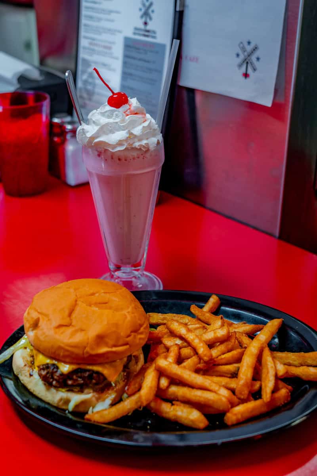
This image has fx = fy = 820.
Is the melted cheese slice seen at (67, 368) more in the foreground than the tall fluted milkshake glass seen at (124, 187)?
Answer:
yes
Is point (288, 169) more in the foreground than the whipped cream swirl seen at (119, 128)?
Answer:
no
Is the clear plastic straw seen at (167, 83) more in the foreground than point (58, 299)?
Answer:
no
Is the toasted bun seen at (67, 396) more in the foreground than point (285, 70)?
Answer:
yes
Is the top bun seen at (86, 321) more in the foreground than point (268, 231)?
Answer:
yes
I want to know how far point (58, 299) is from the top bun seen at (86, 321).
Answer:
approx. 44 mm
